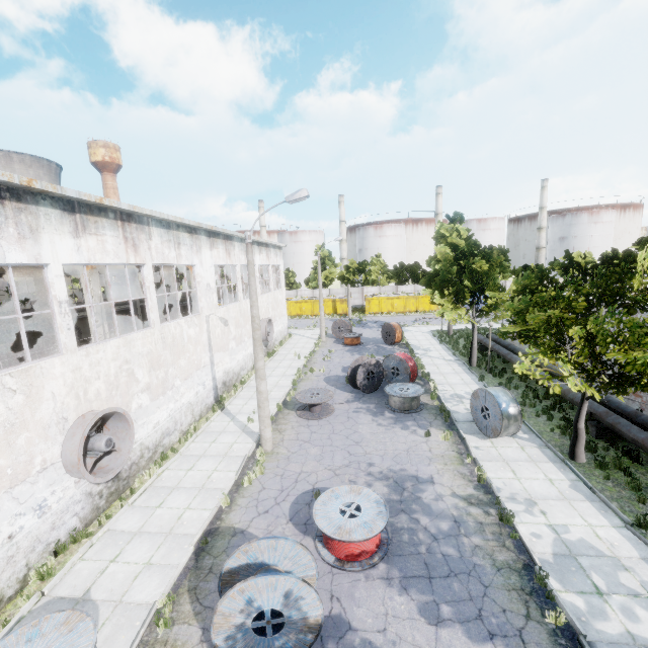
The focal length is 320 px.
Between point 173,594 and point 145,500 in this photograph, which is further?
point 145,500

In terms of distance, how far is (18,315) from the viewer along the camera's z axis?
8328mm

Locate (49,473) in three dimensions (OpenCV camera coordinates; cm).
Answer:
(-749, 407, 883)

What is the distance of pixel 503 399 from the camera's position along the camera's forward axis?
13141 millimetres

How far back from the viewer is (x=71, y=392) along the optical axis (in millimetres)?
9570

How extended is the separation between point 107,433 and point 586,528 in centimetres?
1503

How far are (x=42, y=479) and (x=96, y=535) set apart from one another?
93.5 inches

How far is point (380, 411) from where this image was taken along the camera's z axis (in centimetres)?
1678

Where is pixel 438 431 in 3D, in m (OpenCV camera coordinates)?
(5.14, 4.82, 14.49)

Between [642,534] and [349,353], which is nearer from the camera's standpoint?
[642,534]

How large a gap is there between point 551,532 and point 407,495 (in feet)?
12.8

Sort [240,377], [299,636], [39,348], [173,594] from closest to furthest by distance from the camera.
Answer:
[299,636] → [173,594] → [240,377] → [39,348]

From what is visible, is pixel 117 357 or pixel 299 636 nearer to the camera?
pixel 299 636

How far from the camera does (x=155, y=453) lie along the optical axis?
1326cm

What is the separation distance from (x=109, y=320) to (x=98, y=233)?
28.5m

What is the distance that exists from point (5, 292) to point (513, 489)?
1813 inches

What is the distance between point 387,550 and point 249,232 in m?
11.1

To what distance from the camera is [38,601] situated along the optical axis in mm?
7750

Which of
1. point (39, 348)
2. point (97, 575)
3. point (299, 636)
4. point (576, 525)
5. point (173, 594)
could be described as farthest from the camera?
point (39, 348)

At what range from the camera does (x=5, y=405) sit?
782 cm

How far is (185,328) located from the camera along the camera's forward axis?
15.8m

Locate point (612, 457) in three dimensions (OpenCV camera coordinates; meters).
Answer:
(10.40, 4.81, 11.70)

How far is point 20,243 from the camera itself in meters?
8.28
